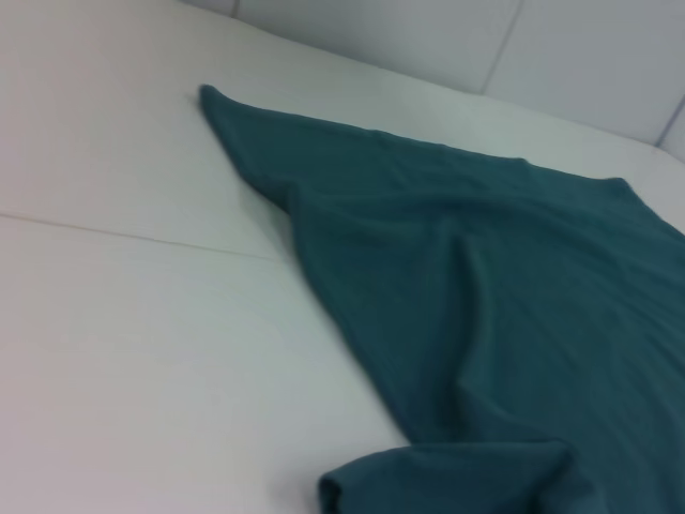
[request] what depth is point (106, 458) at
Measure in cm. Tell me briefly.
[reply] The camera is 22.7cm from point (106, 458).
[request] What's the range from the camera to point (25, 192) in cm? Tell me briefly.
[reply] Roughly 35.0cm from the viewpoint.
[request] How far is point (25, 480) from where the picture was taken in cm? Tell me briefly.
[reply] I'd estimate 21.0cm.
